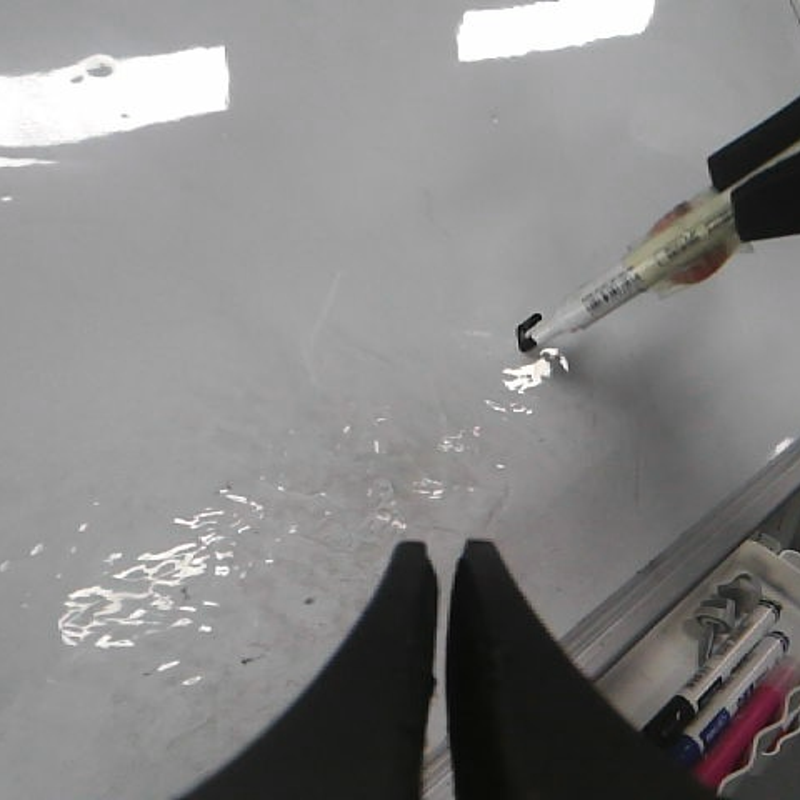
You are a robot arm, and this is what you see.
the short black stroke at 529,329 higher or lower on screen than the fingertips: higher
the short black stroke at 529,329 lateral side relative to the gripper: right
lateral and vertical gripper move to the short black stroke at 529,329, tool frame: right 0.038 m / down 0.035 m
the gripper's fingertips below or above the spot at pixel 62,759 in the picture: above
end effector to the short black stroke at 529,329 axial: 0.233 m
